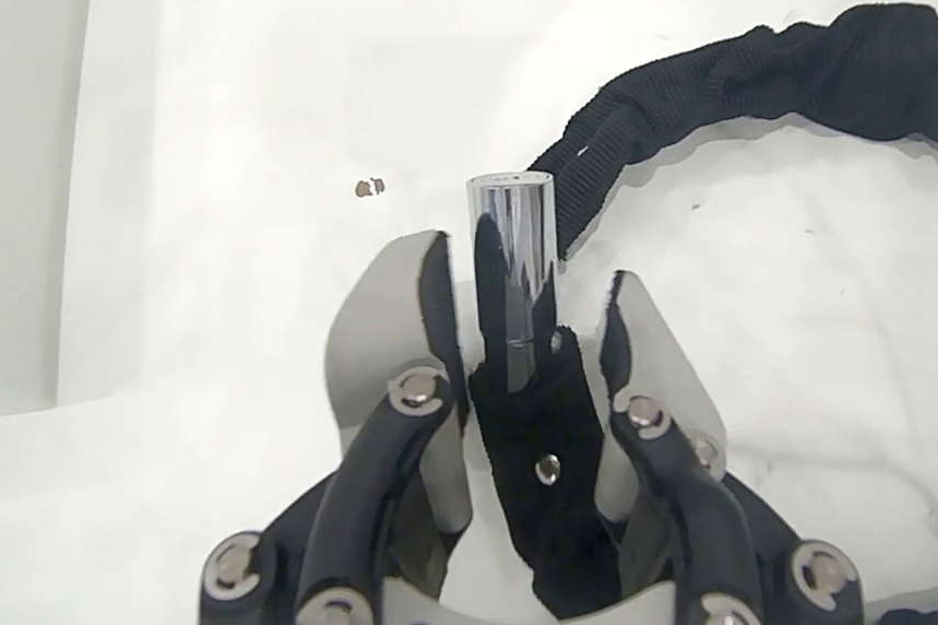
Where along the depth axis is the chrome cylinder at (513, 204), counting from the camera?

It's about 11cm away.

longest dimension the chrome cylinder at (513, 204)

Roughly 5cm at its longest.

